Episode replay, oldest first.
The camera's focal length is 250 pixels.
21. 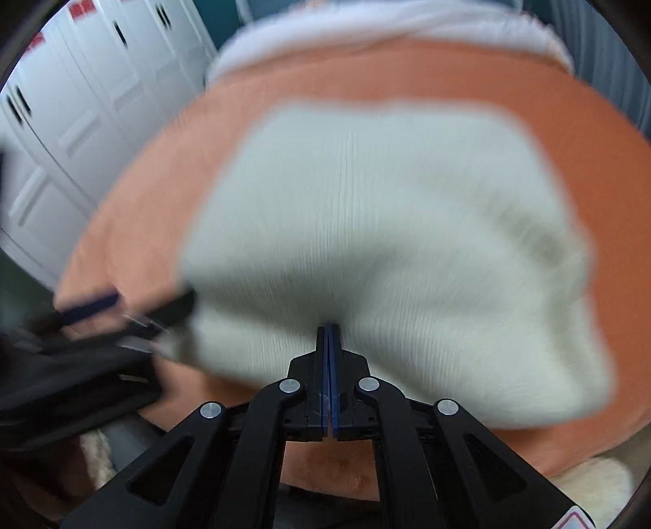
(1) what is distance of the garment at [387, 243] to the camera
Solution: 11.4 centimeters
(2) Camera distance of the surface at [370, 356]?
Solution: 11.7 centimeters
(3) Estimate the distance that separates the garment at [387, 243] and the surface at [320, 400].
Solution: 7.3 centimeters
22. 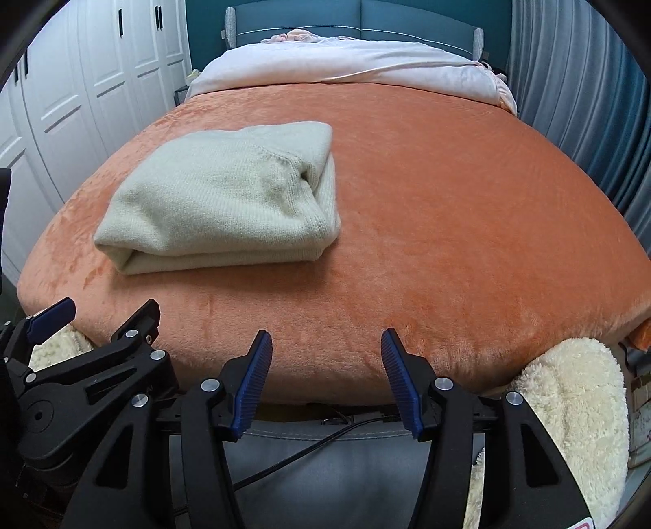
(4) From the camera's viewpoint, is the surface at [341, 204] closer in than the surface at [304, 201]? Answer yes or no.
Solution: no
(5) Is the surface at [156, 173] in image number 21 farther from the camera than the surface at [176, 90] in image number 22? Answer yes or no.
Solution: no
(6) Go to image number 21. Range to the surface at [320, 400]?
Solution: 7.4 centimeters
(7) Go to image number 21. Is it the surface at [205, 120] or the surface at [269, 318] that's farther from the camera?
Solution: the surface at [205, 120]
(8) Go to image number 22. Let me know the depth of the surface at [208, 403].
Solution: 6.5 centimeters
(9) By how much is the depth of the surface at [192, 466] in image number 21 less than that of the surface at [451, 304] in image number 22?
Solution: 17.6 centimeters
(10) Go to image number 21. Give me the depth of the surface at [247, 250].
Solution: 12.6 centimeters
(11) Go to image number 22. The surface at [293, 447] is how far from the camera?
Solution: 17.5 centimeters
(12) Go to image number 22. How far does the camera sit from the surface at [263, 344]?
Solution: 10.3 centimeters
